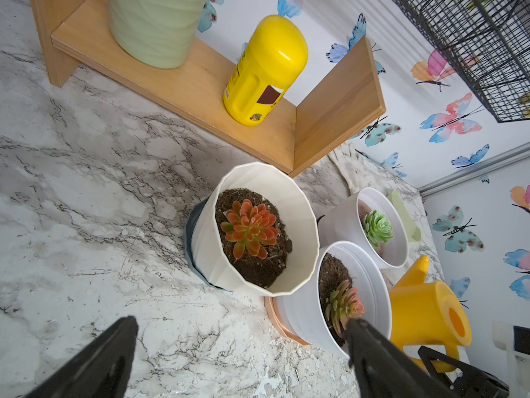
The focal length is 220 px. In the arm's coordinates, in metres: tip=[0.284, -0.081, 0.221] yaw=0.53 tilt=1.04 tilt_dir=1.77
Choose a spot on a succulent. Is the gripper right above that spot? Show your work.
Succulent: pixel (249, 228)
Where the gripper would land: (150, 328)
Offset right in the image ≈ 0.067 m
Offset up in the image ≈ 0.091 m
Image right, in the arm's axes = (cos(yaw), sin(yaw)) = (cos(0.53), sin(0.53)) = (0.863, 0.506)
Image up, in the arm's axes = (-sin(yaw), cos(yaw)) = (-0.506, 0.863)
Move = offset right · image right + offset up · image up = 0.067 · (0.863, 0.506) + 0.091 · (-0.506, 0.863) = (0.012, 0.112) m
New position = tip + move = (0.284, -0.081) + (0.012, 0.112) = (0.296, 0.031) m
Distance to move = √(0.012² + 0.112²) = 0.113 m
Lined up (within 0.02 m)? 0.113 ≥ 0.02, so no
